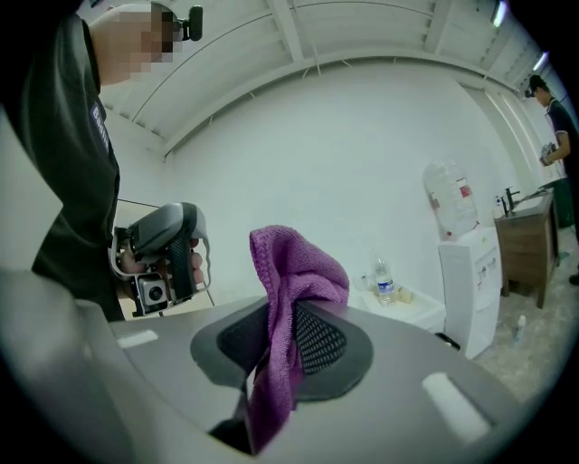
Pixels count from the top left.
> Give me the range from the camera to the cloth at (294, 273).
0.101m.
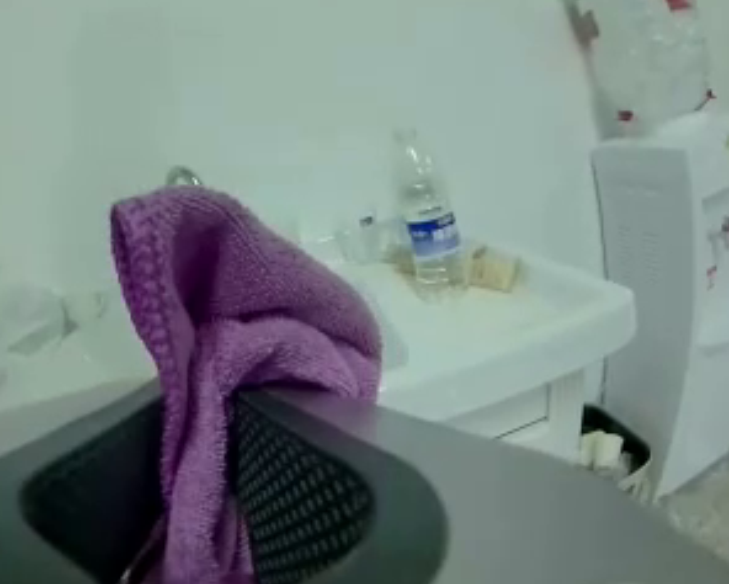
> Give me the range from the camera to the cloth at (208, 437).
0.096m.
